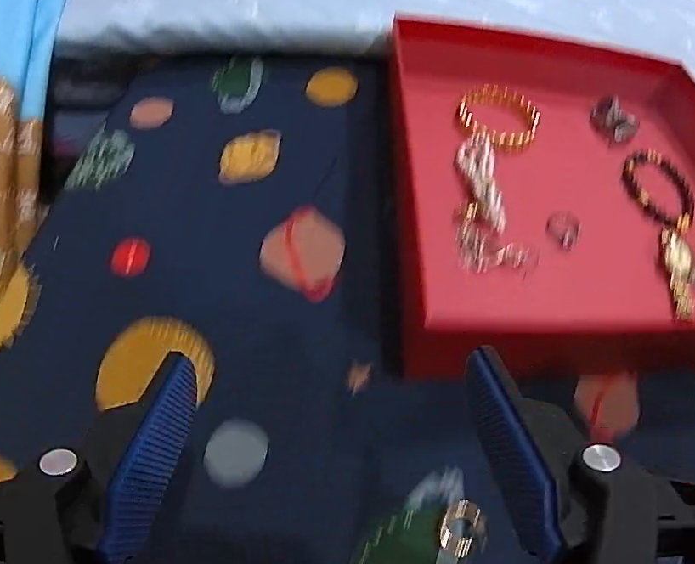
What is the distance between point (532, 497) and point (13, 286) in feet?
0.846

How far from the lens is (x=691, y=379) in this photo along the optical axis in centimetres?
22.3

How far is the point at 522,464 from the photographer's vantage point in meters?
0.085

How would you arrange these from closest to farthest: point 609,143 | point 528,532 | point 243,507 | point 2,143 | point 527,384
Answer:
point 528,532 < point 243,507 < point 527,384 < point 2,143 < point 609,143

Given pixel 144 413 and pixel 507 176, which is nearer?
pixel 144 413

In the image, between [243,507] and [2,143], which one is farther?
[2,143]

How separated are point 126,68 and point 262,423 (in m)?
0.295

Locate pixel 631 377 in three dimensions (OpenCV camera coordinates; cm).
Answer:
(13.7, 4.9, 22.4)

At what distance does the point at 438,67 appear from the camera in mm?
347

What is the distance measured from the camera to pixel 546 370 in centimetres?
21.4

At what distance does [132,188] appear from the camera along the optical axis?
0.280 m

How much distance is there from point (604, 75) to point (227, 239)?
0.304 meters

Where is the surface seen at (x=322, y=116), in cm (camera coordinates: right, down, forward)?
(-1.6, -10.6, 32.5)

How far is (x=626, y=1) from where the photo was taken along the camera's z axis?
1.432ft

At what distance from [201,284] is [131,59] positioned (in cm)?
21.5

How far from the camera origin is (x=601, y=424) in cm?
21.1

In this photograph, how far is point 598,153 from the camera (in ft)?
1.062
